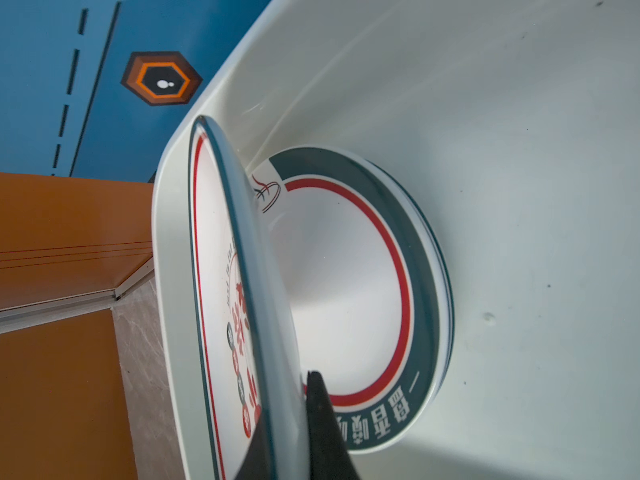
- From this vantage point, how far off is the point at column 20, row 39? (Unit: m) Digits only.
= 0.116
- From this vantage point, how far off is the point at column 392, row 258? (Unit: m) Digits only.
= 0.162
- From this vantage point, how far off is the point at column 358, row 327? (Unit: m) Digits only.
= 0.183
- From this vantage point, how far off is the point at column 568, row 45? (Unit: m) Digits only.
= 0.130
